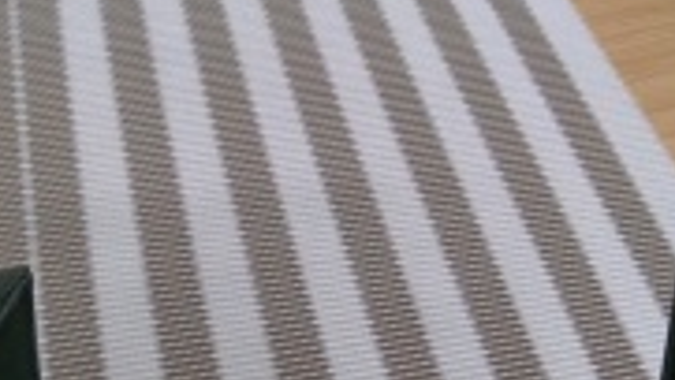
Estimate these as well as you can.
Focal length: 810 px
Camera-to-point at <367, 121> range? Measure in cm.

~21.3 centimetres

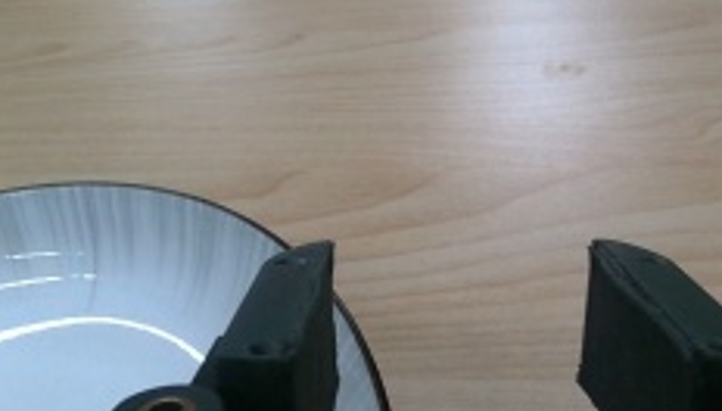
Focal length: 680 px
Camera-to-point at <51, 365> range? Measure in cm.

~17.9 centimetres

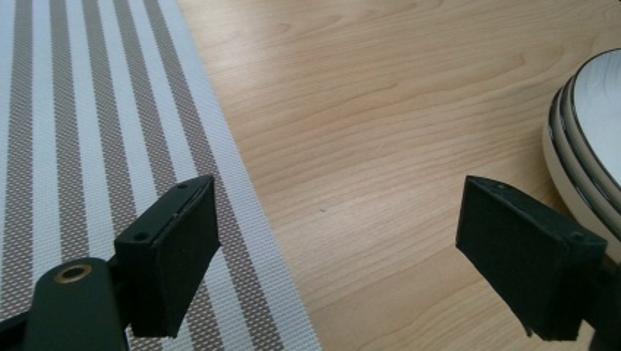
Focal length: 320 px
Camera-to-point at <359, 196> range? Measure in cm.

~18.0 centimetres

